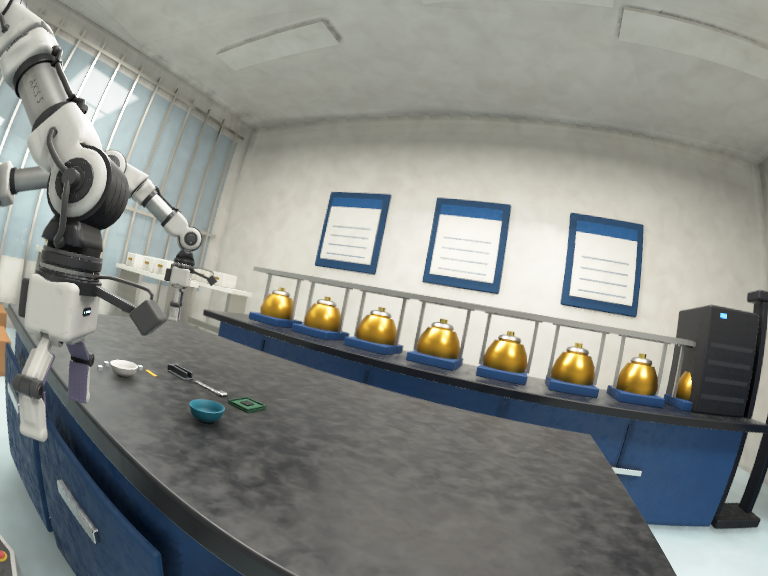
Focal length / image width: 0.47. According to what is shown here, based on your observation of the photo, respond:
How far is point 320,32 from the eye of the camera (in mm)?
3172

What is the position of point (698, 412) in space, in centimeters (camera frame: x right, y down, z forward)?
(215.5, 85.3, 169.2)

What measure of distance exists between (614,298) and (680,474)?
228.6 centimetres

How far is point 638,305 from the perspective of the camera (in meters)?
3.425

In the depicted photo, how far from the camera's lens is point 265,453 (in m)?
0.672

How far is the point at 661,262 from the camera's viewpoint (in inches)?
132.28

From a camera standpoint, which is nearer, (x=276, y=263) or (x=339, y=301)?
(x=339, y=301)

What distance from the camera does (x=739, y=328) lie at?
5.356 ft

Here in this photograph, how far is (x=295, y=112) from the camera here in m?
5.234

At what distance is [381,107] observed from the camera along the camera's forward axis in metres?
4.738

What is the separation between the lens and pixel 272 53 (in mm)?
3611

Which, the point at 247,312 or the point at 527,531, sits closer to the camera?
the point at 527,531

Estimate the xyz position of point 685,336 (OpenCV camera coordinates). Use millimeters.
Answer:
(2350, 378, 2096)

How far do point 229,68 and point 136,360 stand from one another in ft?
15.311

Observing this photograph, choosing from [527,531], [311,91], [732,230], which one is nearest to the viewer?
[527,531]

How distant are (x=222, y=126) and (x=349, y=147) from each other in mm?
2309

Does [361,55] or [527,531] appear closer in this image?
[527,531]

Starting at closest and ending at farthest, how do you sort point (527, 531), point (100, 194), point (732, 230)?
1. point (100, 194)
2. point (527, 531)
3. point (732, 230)

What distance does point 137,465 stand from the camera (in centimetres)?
46.1

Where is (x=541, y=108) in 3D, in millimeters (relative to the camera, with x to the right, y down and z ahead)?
(1984, -2261, 3844)

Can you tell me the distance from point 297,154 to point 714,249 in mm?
6218

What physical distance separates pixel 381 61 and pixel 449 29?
102.0 centimetres

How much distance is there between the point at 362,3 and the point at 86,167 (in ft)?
12.015
